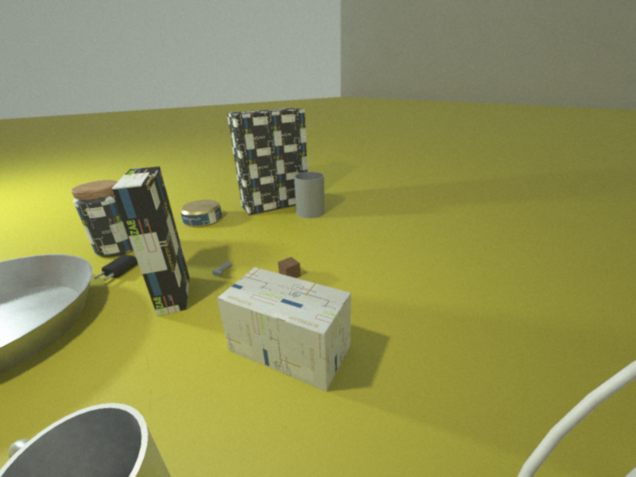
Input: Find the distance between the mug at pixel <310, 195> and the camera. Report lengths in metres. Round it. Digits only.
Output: 0.66
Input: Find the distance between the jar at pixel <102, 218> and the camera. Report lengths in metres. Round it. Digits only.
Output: 0.52
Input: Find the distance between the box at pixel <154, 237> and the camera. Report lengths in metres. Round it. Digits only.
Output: 0.36
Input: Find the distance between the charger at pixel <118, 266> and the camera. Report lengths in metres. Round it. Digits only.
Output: 0.49
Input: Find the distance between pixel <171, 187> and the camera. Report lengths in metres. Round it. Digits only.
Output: 0.93
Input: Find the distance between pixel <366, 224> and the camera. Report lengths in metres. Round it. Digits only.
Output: 0.65
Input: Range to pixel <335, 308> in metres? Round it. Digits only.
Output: 0.30
